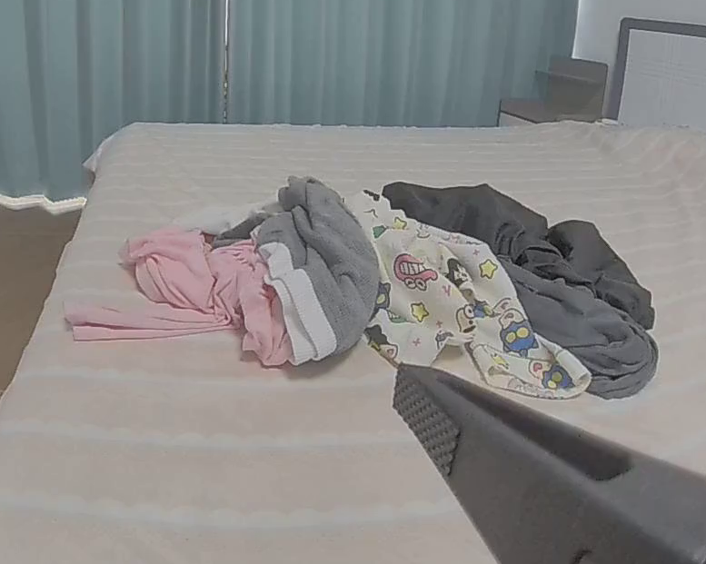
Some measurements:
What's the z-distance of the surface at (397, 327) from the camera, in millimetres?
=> 556 millimetres or so.
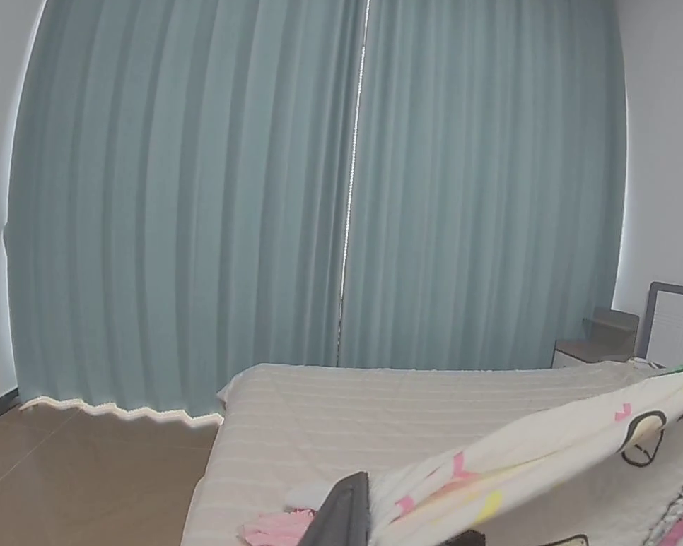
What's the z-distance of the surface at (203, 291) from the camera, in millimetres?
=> 1640 millimetres or so.
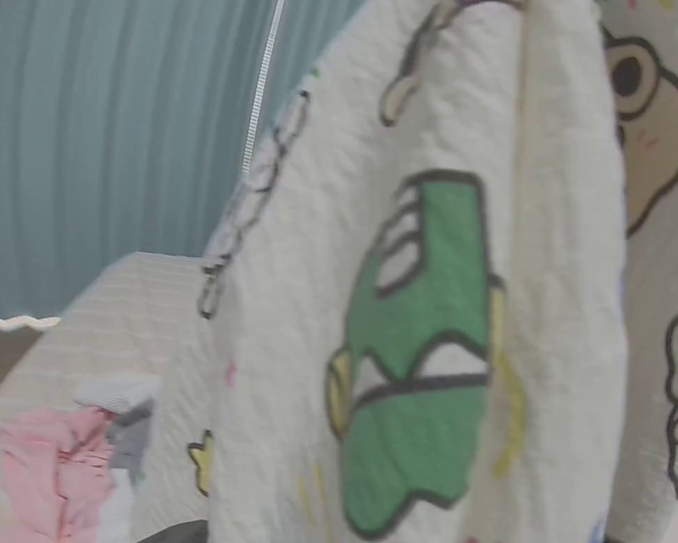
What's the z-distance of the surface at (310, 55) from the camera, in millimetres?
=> 1363 millimetres or so.
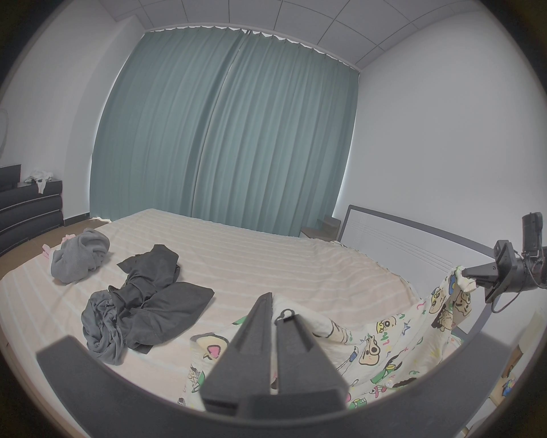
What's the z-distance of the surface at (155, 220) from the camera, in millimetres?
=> 945 millimetres or so.
